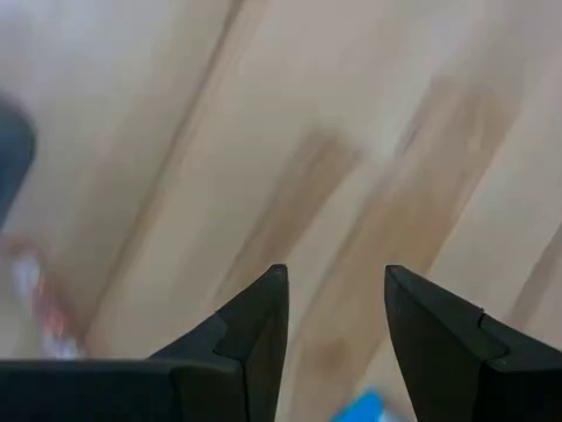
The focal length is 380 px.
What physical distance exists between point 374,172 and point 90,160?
144mm

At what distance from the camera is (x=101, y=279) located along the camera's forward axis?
0.672 ft

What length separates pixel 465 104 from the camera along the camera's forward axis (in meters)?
0.173

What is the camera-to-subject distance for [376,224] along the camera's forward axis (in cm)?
18.3

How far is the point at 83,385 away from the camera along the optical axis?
36mm

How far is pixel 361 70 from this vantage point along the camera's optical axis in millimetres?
178

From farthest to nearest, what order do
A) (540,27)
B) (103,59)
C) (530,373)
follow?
(103,59), (540,27), (530,373)

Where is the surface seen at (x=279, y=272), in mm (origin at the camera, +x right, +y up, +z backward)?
(0, -16, -100)

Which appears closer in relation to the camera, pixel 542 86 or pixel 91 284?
pixel 542 86

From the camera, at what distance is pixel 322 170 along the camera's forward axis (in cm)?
18.5

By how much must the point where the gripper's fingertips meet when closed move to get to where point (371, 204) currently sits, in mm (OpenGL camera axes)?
(28, 23, -74)

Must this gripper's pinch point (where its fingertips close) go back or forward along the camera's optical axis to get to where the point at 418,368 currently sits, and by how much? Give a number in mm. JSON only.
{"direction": "back", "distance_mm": 29}

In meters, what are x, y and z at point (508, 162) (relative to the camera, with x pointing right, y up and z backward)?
(0.107, 0.023, -0.172)

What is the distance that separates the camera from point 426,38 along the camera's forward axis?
0.568ft

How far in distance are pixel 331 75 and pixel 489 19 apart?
3.01 inches

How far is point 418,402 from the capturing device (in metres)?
0.081

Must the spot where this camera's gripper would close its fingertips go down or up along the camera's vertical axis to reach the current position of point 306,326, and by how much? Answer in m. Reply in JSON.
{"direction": "down", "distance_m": 0.039}

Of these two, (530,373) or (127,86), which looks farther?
(127,86)

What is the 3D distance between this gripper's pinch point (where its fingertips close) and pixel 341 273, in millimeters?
81

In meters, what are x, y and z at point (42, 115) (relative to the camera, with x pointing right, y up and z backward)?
(-0.123, 0.049, -0.202)

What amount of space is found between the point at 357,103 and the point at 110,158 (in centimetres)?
12.8

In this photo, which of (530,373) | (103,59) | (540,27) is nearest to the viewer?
(530,373)

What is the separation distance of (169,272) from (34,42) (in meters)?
0.135

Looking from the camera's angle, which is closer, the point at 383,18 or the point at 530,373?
the point at 530,373

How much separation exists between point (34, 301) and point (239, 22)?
18.2 cm

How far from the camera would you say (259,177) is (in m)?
0.189

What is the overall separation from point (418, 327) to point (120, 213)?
167mm
